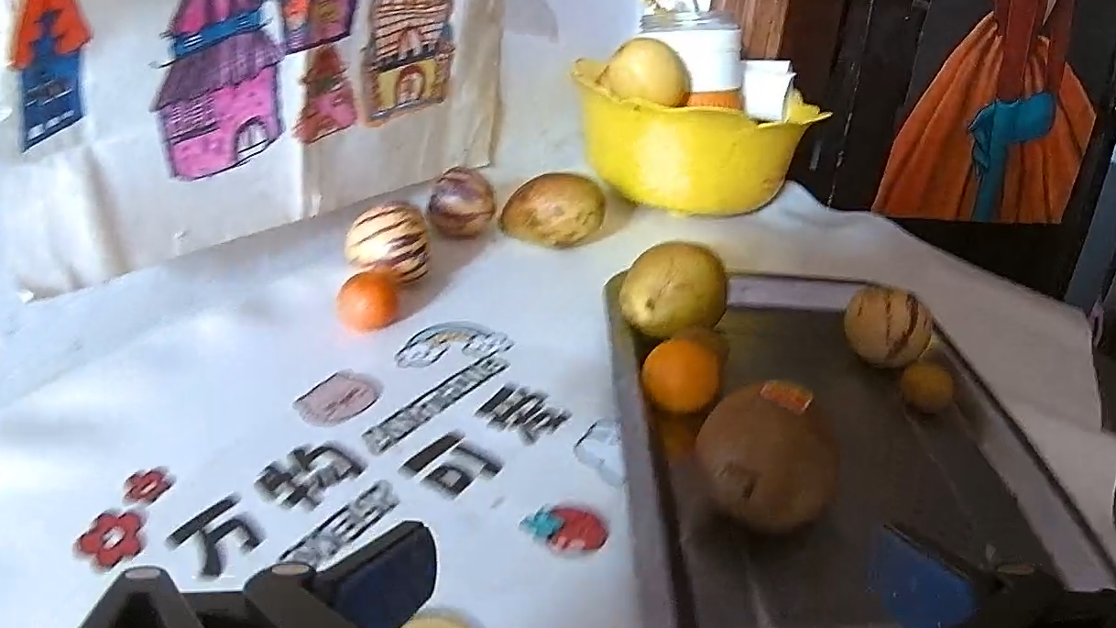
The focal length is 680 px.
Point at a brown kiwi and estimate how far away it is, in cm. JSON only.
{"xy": [771, 457], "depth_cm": 23.7}
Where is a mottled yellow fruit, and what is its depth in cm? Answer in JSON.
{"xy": [552, 207], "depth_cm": 43.1}
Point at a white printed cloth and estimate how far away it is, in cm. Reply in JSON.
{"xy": [189, 389], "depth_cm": 26.9}
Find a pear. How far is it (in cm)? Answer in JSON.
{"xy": [676, 290], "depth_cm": 34.1}
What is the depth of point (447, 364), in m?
0.326
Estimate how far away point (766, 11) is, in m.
0.575
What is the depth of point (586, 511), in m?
0.256
